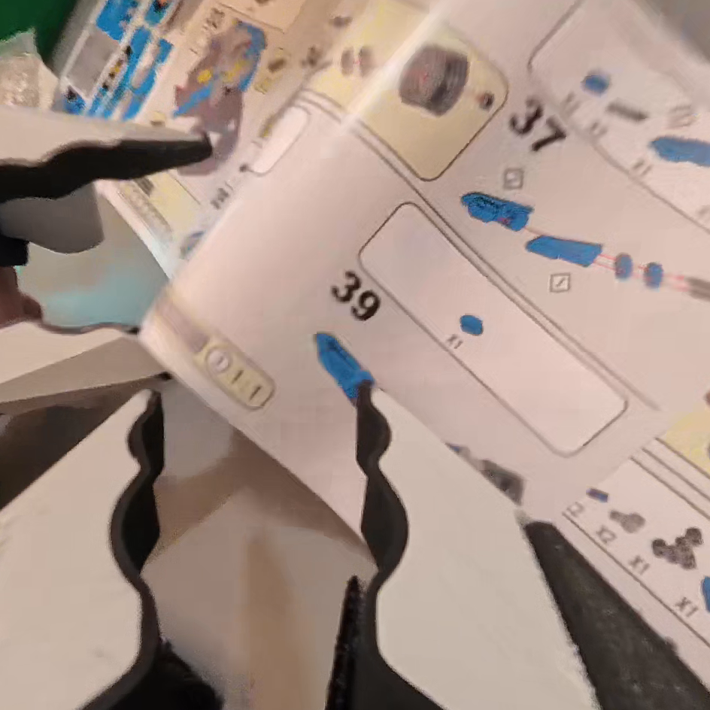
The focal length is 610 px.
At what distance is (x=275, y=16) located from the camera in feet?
0.913

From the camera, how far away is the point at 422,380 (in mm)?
162

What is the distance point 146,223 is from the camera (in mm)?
289

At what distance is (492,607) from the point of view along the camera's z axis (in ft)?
0.254

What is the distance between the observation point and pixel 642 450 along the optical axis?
0.139 m

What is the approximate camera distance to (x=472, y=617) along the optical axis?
75mm

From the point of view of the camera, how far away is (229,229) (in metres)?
0.158

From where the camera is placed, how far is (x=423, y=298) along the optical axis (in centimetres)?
16.2
